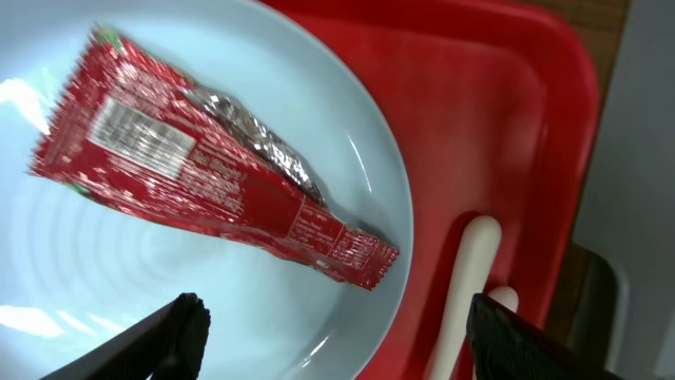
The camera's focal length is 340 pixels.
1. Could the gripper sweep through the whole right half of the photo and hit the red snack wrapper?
No
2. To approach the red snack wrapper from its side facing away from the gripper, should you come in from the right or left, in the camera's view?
Left
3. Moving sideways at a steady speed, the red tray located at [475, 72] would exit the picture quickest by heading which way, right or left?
Right
